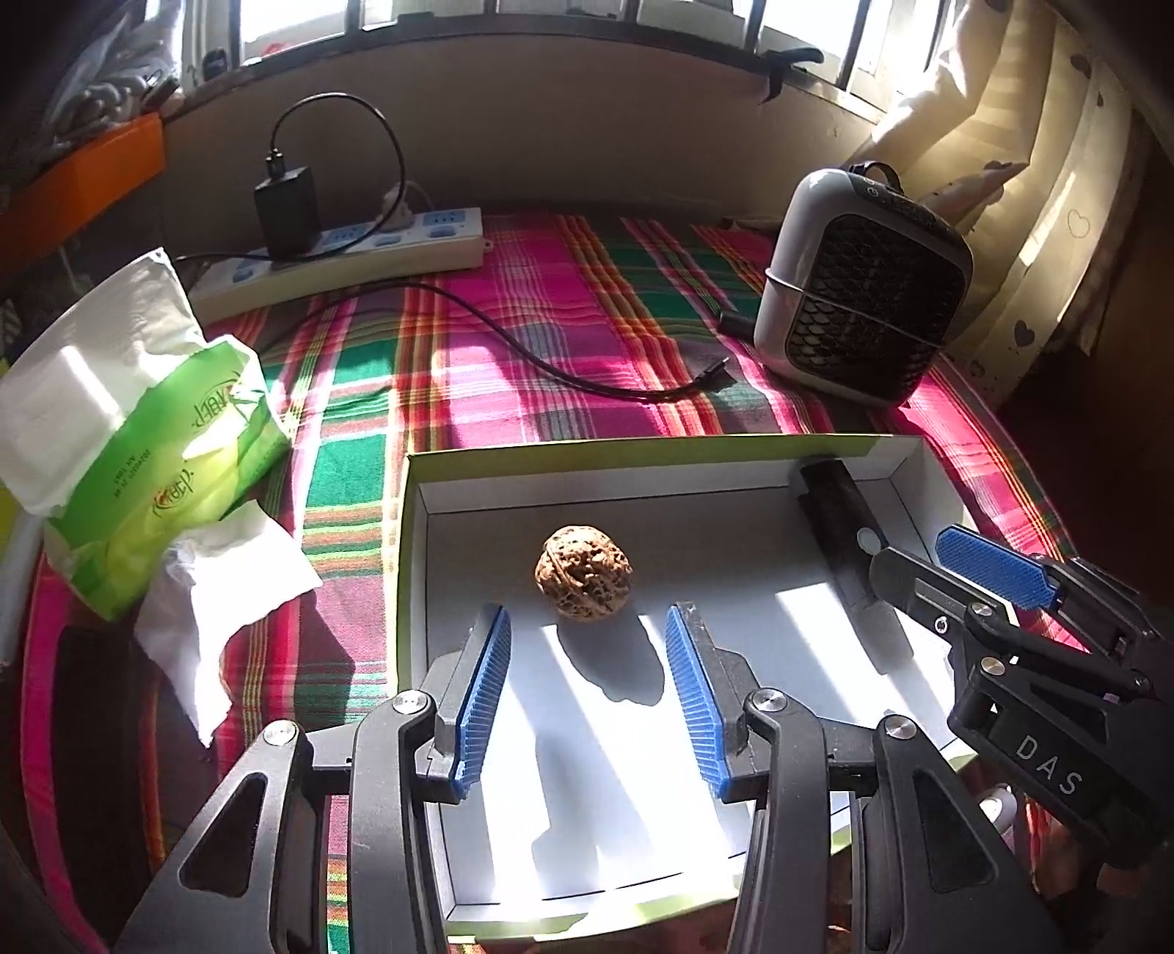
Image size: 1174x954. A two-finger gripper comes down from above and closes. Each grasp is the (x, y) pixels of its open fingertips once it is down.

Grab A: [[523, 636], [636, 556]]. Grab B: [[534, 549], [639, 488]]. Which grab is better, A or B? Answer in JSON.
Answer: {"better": "A", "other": "slips"}

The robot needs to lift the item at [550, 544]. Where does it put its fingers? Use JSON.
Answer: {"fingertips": [[506, 569], [652, 602]]}

